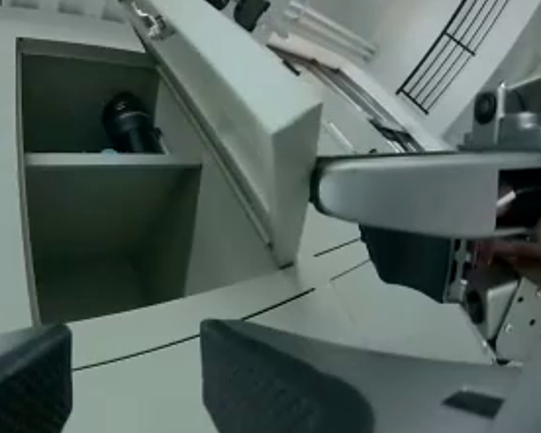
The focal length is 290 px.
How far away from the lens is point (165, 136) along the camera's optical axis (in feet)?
1.576

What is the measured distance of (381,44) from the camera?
658.3 cm

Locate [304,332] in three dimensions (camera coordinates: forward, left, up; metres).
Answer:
(0.280, -0.034, -0.103)

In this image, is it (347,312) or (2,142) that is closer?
(2,142)

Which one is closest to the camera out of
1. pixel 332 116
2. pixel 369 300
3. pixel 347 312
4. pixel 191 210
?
pixel 347 312

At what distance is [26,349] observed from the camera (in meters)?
0.054

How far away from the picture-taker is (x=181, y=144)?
0.453 meters

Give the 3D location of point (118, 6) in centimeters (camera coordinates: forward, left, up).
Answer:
(113.6, 68.1, 108.2)

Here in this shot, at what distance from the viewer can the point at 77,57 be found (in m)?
0.352

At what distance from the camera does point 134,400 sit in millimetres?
158

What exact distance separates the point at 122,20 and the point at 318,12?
5.098 metres

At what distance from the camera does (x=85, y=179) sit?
1.006 feet

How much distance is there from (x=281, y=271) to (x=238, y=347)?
22.9cm

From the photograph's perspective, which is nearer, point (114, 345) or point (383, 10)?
point (114, 345)

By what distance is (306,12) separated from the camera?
478.6 cm

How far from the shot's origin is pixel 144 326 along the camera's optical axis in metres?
0.188

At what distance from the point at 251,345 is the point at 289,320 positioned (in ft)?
0.688

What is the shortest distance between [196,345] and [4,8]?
155.1cm

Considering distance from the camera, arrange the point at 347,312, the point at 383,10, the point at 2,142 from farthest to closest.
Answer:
the point at 383,10 → the point at 347,312 → the point at 2,142

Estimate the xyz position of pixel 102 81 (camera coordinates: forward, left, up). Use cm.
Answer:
(41.3, 27.1, 23.4)

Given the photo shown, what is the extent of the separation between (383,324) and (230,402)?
32.0 cm

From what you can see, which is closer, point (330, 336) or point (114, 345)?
point (114, 345)

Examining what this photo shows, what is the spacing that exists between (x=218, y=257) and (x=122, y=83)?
0.347m
